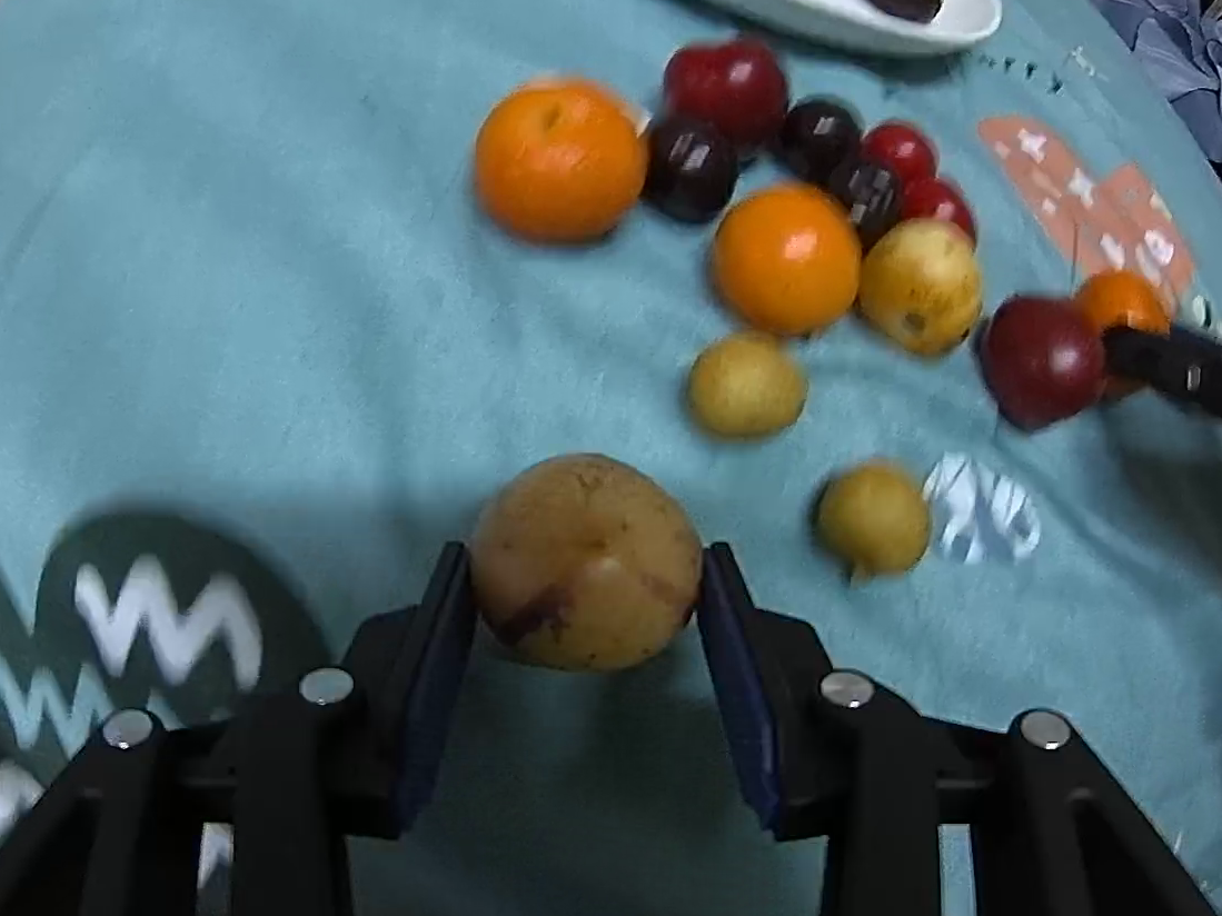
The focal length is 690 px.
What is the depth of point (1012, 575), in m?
0.164
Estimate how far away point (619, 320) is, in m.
0.172
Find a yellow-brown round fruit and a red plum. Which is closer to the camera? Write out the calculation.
Yellow-brown round fruit: pixel (585, 564), depth ≈ 10.3 cm
Red plum: pixel (1043, 364), depth ≈ 16.2 cm
Depths: 10.3 < 16.2
Answer: yellow-brown round fruit
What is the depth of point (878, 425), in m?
0.174
